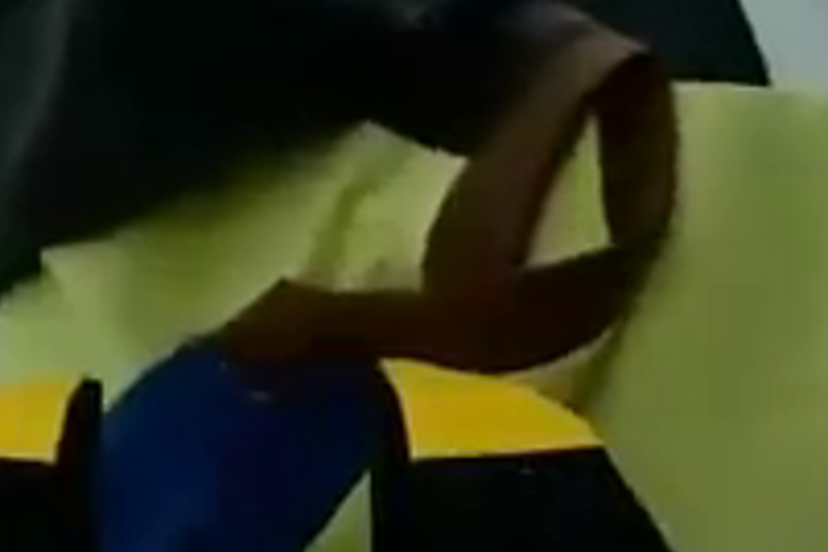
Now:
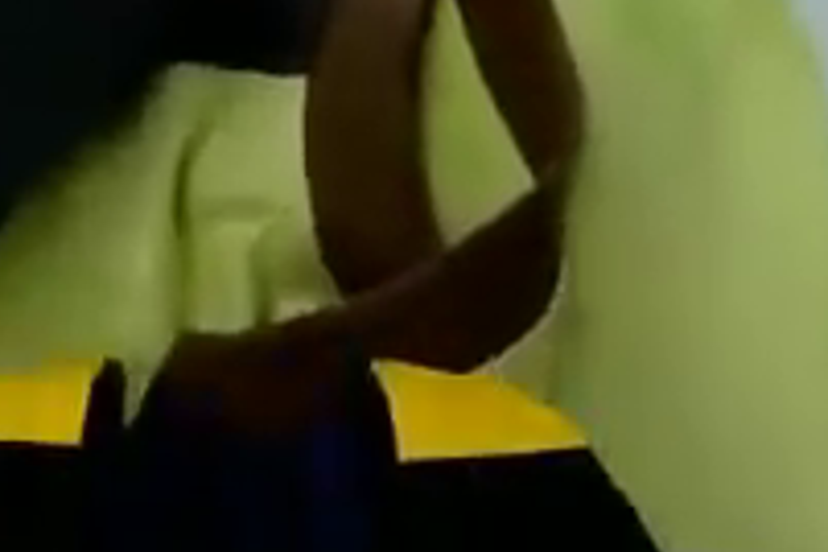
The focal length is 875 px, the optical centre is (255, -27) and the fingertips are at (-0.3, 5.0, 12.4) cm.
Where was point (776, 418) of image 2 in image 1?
out of view
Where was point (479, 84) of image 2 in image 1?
[594, 197]
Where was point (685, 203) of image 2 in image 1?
[742, 339]
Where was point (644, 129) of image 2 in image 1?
[728, 270]
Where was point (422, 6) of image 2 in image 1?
[565, 129]
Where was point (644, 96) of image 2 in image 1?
[737, 242]
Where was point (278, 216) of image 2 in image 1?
[402, 246]
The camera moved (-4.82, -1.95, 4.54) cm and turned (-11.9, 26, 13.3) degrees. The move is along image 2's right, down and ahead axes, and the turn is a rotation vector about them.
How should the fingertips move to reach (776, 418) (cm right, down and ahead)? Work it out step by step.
Same point in image 1: out of view, so can't triangulate
Depth: about 12.9 cm
Right of the camera: about 9.9 cm
Down from the camera: about 8.5 cm
From the fingertips = (right, down, depth) - fingertips = (9.9, 8.5, 12.9) - (-0.3, 5.0, 12.4) = (10.2, 3.5, 0.5) cm
Is that point where the fingertips would close? no
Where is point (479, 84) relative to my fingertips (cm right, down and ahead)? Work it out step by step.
Same point in image 1: (594, 197)
Lens distortion: too large to triangulate
Depth: about 15.6 cm
Right of the camera = (x - centre x) * depth / focal length = (479 - 255) * 15.6 / 875 = 4.0 cm
Down from the camera = (y - centre y) * depth / focal length = (84 - (-27)) * 15.6 / 875 = 2.0 cm
From the fingertips = (right, down, depth) - fingertips = (4.0, 2.0, 15.6) - (-0.3, 5.0, 12.4) = (4.3, -3.0, 3.2) cm
Is that point where the fingertips would close? no
